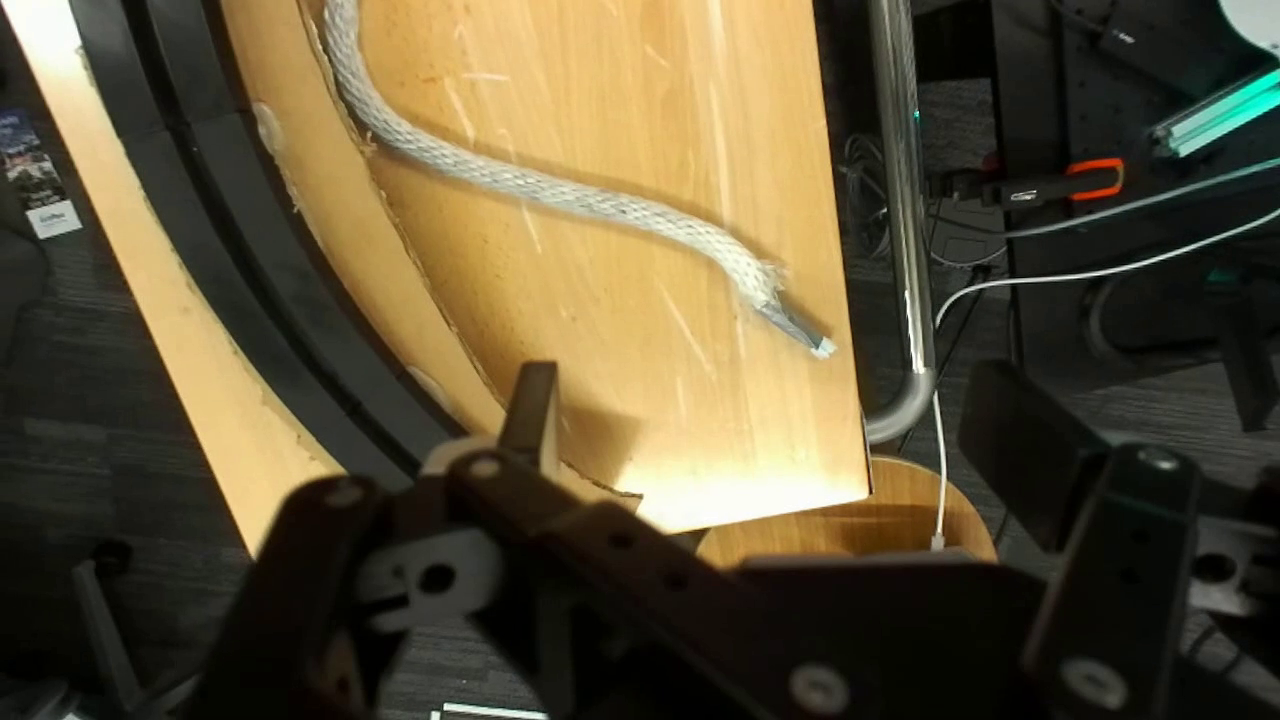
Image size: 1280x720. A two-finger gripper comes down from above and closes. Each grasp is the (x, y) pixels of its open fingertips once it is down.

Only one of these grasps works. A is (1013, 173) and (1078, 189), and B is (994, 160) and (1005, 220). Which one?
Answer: B

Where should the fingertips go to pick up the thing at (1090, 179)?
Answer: [[1052, 157], [1052, 204]]

